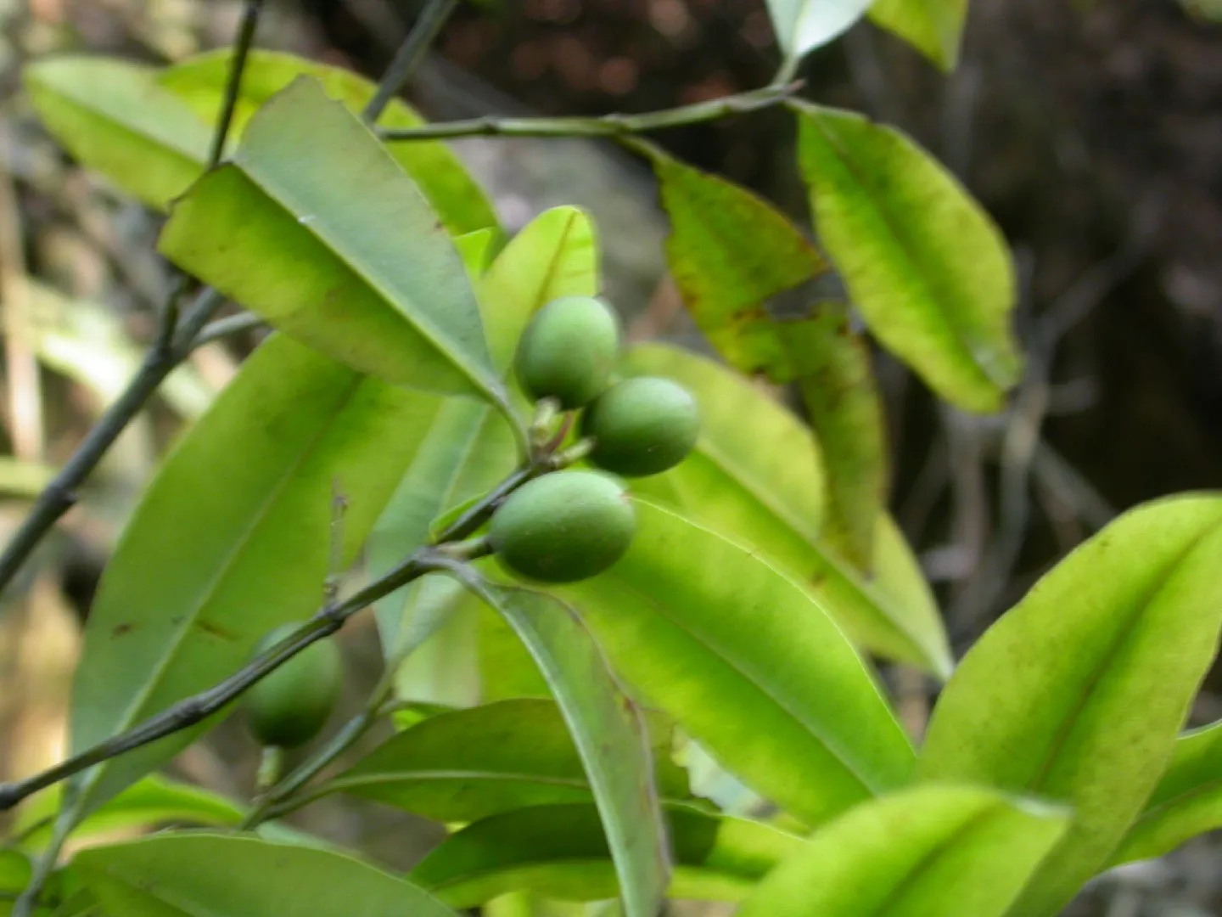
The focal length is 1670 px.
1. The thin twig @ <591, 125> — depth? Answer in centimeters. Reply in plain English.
The depth at the thin twig @ <591, 125> is 20.9 cm.
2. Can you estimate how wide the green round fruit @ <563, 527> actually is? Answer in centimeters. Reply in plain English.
From the image, the width of the green round fruit @ <563, 527> is estimated at 1.1 cm.
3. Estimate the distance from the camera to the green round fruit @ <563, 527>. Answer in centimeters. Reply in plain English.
The range from the camera to the green round fruit @ <563, 527> is 16.1 cm.
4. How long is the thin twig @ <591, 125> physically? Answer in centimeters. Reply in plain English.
The physical length of the thin twig @ <591, 125> comes to roughly 5.3 cm.
